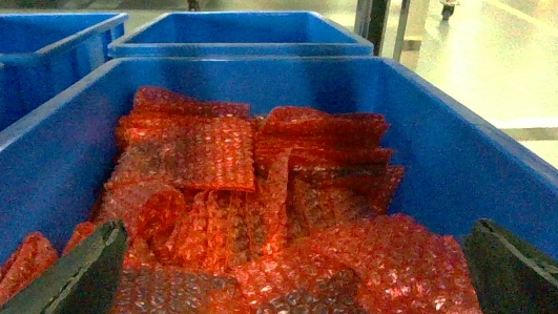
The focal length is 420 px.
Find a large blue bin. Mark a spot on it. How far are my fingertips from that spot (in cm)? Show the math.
Where the fingertips would meet: at (291, 232), depth: about 10.1 cm
Large blue bin: at (294, 33), depth: about 98.1 cm
Ahead = object depth - fingertip depth = 98.1 - 10.1 = 88.0 cm
Right of the fingertips: about 8.7 cm
Down from the fingertips: about -26.6 cm
Straight-line distance = sqrt(ahead^2 + right^2 + down^2) = sqrt(88.0^2 + 8.7^2 + (-26.6)^2) = 92.3 cm
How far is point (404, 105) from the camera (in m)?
0.440
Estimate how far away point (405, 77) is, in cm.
44.4
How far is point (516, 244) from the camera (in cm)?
8.9
